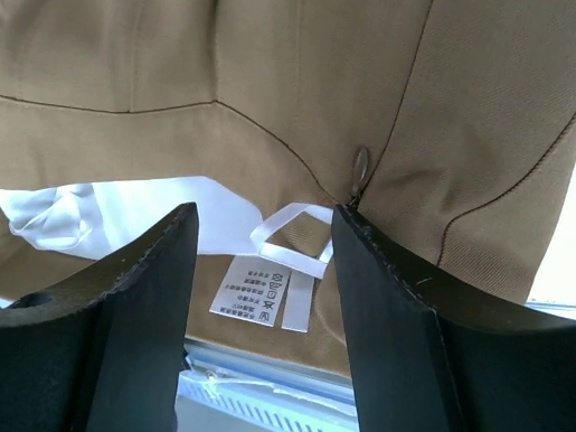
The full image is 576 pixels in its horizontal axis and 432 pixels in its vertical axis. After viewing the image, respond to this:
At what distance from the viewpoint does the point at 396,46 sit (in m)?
0.12

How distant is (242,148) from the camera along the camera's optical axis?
0.19m

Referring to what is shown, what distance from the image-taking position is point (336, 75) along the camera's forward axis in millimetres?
135

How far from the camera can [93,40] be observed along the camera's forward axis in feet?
0.50

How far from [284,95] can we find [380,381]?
9.9 cm

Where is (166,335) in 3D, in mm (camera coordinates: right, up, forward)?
(-32, -32, 115)

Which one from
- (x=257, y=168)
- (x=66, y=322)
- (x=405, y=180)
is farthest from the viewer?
(x=257, y=168)

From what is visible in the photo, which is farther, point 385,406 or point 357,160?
point 357,160

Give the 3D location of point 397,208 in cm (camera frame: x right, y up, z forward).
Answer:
(3.4, 0.2, 13.9)

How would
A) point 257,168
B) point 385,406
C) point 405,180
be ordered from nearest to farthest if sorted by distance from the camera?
point 385,406
point 405,180
point 257,168

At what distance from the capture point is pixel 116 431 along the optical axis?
0.08m

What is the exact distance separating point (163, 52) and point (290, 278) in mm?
104

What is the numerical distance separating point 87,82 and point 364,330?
5.03 inches

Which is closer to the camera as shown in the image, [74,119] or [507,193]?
[507,193]

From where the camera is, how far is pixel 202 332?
0.647 feet

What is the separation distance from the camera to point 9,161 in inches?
6.70

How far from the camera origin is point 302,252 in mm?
181

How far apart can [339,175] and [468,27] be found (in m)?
0.06

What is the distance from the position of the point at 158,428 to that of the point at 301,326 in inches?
3.24

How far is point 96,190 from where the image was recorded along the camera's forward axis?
0.25 metres

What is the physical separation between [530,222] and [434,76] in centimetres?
4.9

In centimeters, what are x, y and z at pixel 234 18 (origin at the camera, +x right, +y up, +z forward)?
(-1.8, 6.7, 14.7)

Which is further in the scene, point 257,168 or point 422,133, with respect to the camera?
point 257,168
